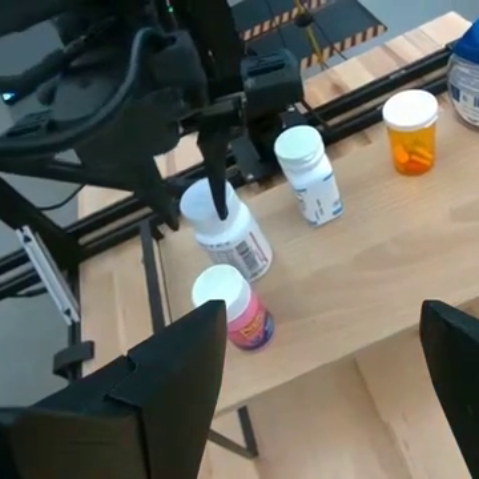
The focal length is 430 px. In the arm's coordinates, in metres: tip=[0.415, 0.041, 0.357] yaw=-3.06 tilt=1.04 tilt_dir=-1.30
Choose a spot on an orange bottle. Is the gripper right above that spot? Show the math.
Orange bottle: at (411, 108)
Spot straight below the gripper: (407, 470)
Error right in the image ~ 0.052 m
Error up in the image ~ 0.262 m
Image right, in the arm's axes = (cos(yaw), sin(yaw)) = (cos(-3.06), sin(-3.06)) = (-0.997, -0.082)
Image up, in the arm's axes = (-sin(yaw), cos(yaw)) = (0.082, -0.997)
Move = error right * image right + error up * image up = 0.052 * (-0.997, -0.082) + 0.262 * (0.082, -0.997) = (-0.030, -0.265) m
New position = tip + move = (0.415, 0.041) + (-0.030, -0.265) = (0.385, -0.224) m
Distance to move = sqrt((-0.030)**2 + (-0.265)**2) = 0.267 m
Lined up (within 0.02 m)? 0.267 >= 0.02, so no
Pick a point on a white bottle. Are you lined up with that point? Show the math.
White bottle: at (298, 145)
Spot straight below the gripper: (407, 470)
Error right in the image ~ -0.042 m
Error up in the image ~ 0.224 m
Image right, in the arm's axes = (cos(yaw), sin(yaw)) = (cos(-3.06), sin(-3.06)) = (-0.997, -0.082)
Image up, in the arm's axes = (-sin(yaw), cos(yaw)) = (0.082, -0.997)
Move = error right * image right + error up * image up = -0.042 * (-0.997, -0.082) + 0.224 * (0.082, -0.997) = (0.060, -0.220) m
New position = tip + move = (0.415, 0.041) + (0.060, -0.220) = (0.475, -0.179) m
Distance to move = sqrt(0.060**2 + (-0.220)**2) = 0.228 m
Lined up (within 0.02 m)? 0.228 >= 0.02, so no
